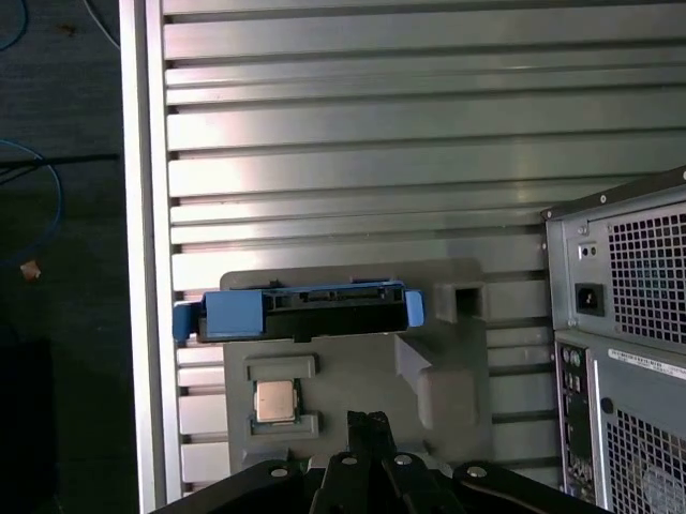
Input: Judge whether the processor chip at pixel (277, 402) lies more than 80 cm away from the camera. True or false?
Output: false
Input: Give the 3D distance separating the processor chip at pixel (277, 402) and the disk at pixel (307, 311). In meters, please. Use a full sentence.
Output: The disk at pixel (307, 311) lies at a distance from the processor chip at pixel (277, 402) of about 0.164 m.
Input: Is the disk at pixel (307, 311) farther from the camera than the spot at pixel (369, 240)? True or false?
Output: false
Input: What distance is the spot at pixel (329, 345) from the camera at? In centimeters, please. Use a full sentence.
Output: The camera sees the spot at pixel (329, 345) at a depth of 34.7 cm.
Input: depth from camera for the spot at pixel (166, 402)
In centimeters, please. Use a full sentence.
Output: The distance from the camera to the spot at pixel (166, 402) is 34.9 cm.
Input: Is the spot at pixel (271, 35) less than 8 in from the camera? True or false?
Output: false
